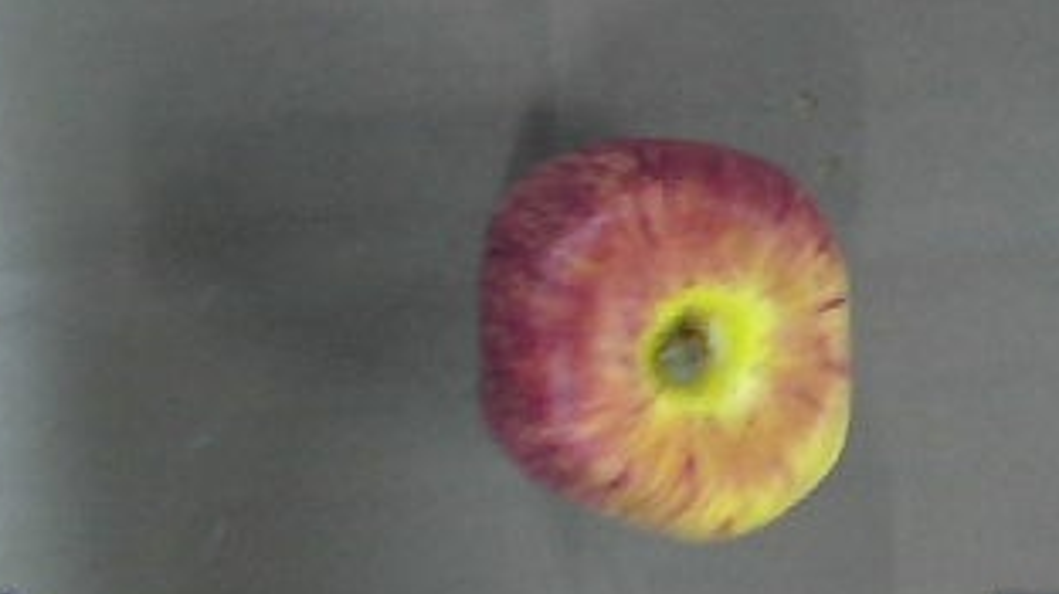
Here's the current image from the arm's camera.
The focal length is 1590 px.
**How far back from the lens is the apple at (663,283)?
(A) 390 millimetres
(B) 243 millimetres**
B

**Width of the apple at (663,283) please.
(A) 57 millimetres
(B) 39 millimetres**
A

